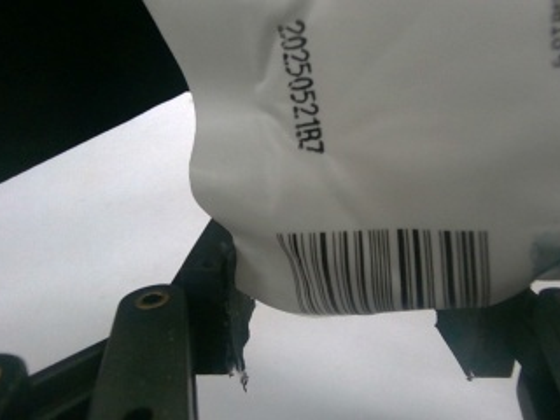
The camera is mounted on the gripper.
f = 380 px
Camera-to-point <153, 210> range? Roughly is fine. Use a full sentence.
Seen from the camera, point <153, 210> lies at a depth of 12 in.
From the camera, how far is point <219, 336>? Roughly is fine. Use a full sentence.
The estimated depth of point <219, 336> from the camera is 3 in.
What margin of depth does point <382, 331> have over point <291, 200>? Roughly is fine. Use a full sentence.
The front-to-back separation from point <291, 200> back to point <382, 331> is 5 in.
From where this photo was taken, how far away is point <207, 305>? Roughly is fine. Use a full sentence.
Point <207, 305> has a depth from the camera of 3 in.
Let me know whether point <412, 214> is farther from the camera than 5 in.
no
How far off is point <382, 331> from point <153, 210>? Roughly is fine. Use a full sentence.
A straight line from point <153, 210> to point <382, 331> would be 8 in long.
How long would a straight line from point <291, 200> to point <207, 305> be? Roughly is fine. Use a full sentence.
Taking depth into account, point <291, 200> and point <207, 305> are 1 in apart.
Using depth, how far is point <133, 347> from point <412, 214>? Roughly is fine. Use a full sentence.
In the real scene, point <133, 347> and point <412, 214> are separated by 2 in, point to point.
